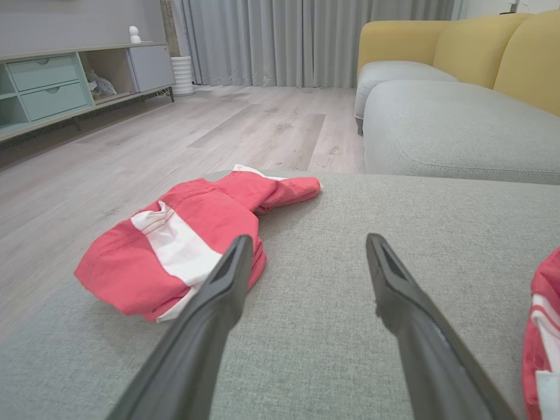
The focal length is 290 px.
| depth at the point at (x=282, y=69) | 3.54 metres |
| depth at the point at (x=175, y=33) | 2.99 metres |
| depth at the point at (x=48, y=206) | 1.19 metres |
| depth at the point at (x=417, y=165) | 0.56 metres |
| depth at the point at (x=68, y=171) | 1.49 metres |
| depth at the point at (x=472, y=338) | 0.17 metres |
